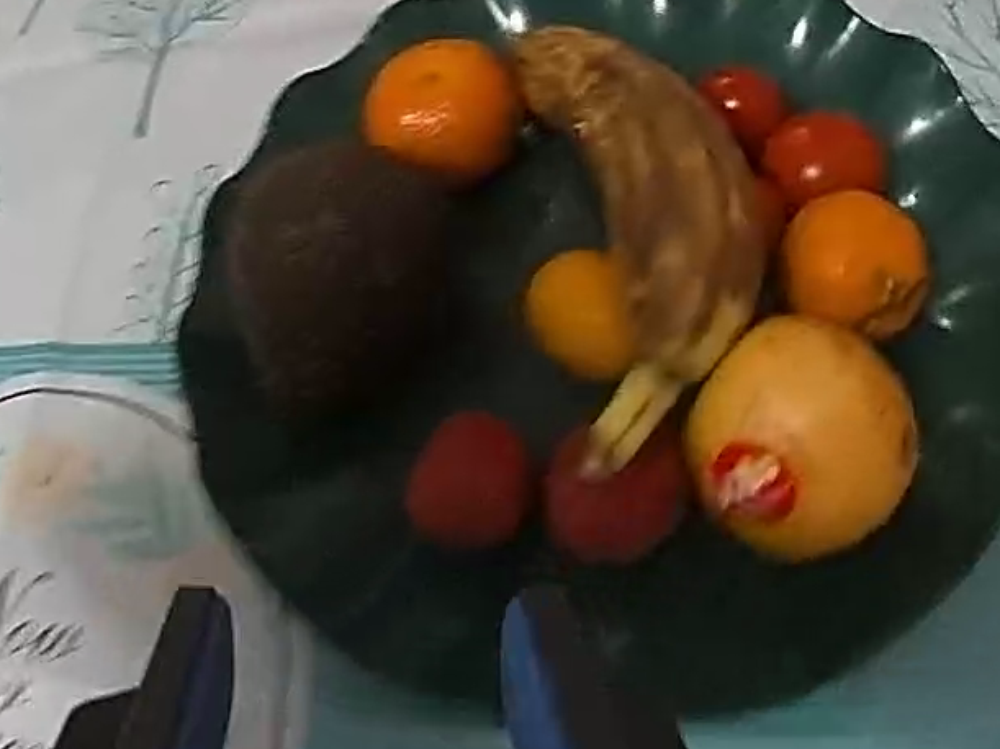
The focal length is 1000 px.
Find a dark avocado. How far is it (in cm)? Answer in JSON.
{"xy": [339, 277], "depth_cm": 24.5}
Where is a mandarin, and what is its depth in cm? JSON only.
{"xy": [441, 108], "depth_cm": 27.9}
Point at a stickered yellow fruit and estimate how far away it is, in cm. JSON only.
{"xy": [804, 432], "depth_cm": 19.0}
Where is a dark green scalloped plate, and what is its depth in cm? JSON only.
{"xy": [986, 144], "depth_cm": 23.4}
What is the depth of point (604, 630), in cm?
22.6
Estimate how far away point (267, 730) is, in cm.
25.0
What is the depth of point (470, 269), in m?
0.287
